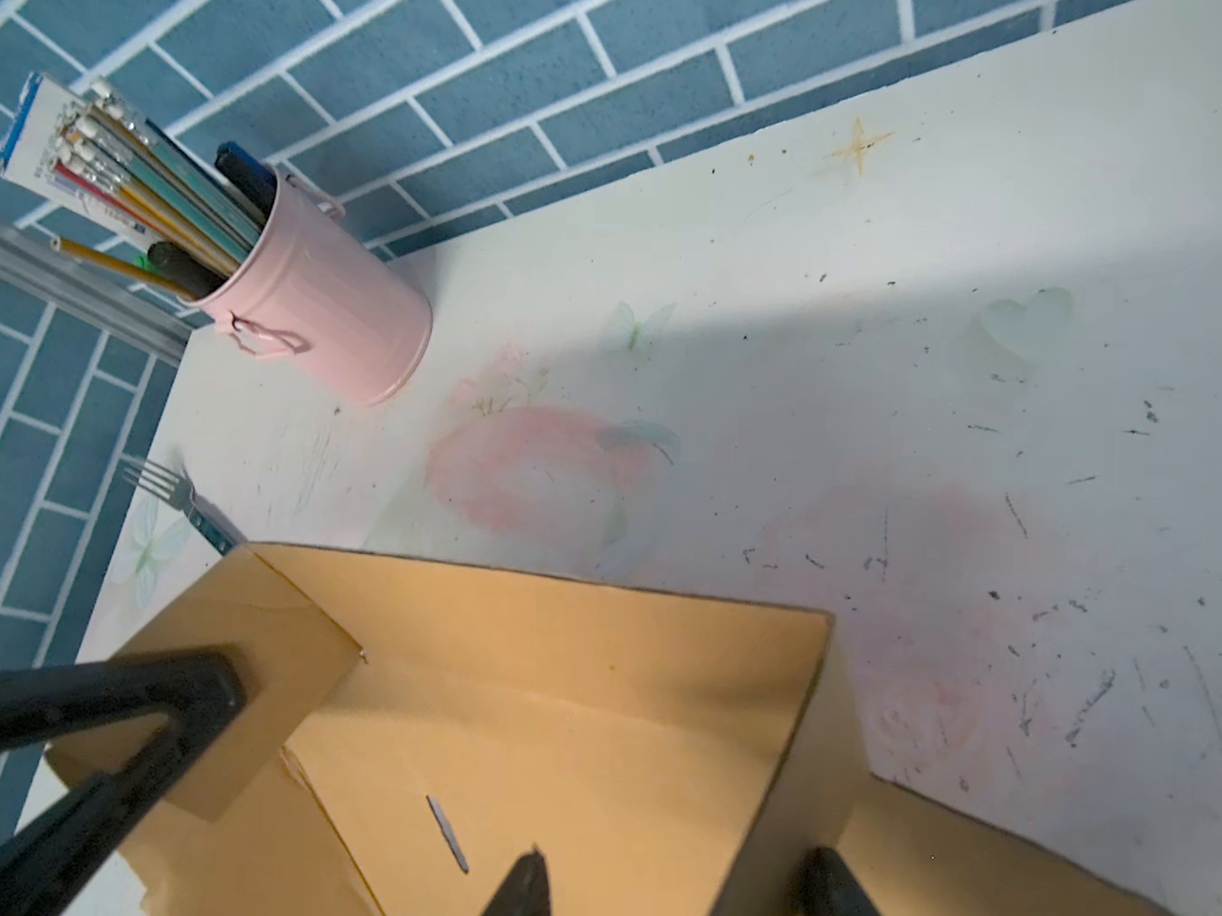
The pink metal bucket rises 10.9 cm from the table.
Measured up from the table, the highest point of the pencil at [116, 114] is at 18.9 cm.
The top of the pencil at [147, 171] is 19.3 cm above the table.
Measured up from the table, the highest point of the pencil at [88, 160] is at 18.9 cm.
